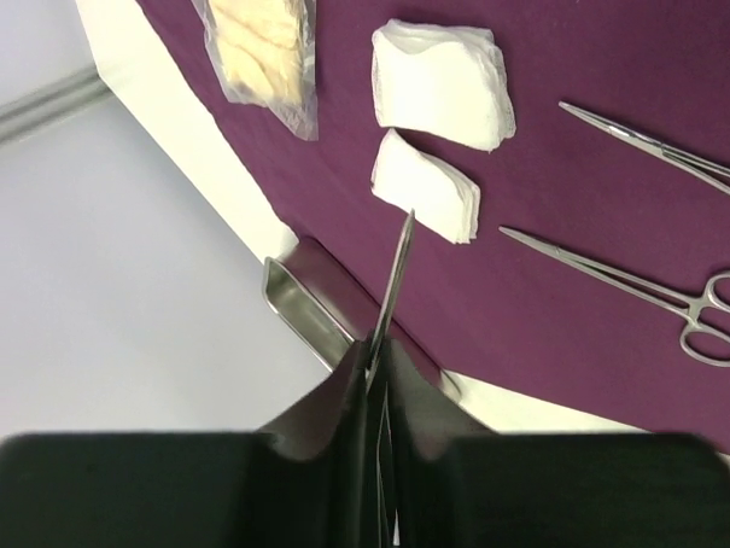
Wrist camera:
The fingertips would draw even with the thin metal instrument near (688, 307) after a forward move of 2 inches.
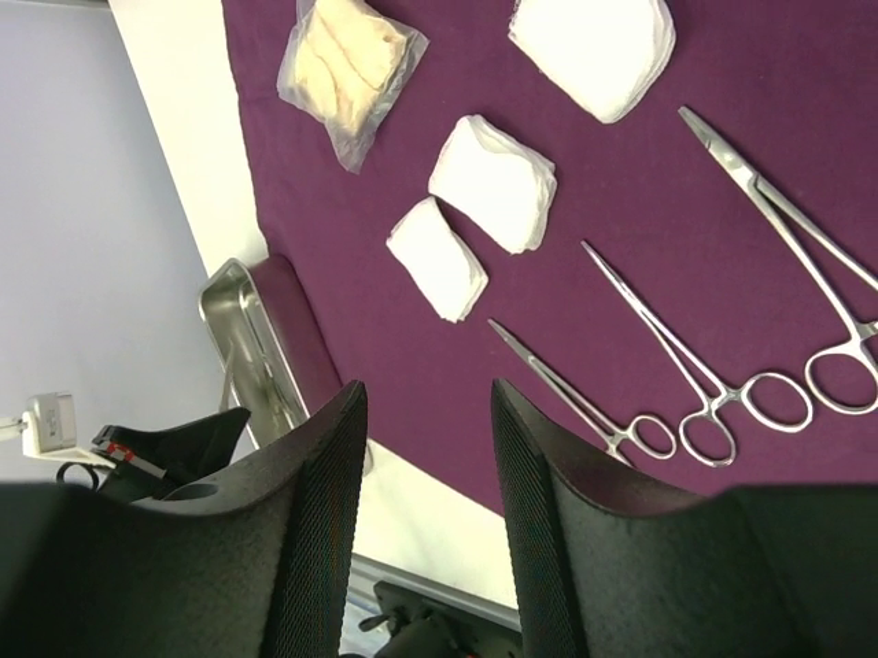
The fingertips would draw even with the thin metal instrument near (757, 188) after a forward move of 4 inches.
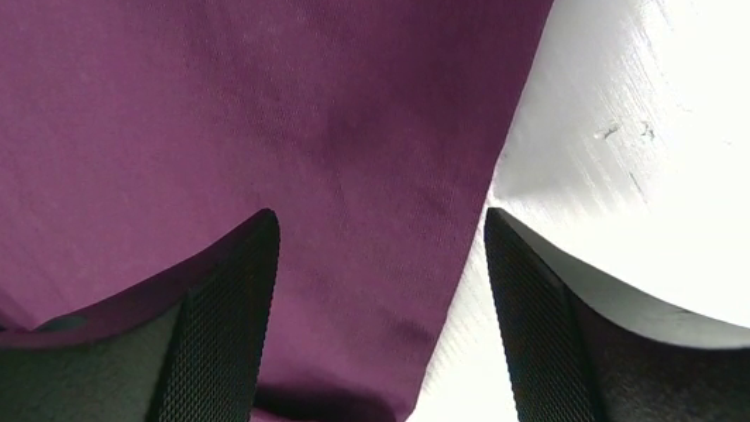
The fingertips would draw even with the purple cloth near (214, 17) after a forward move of 2 inches.
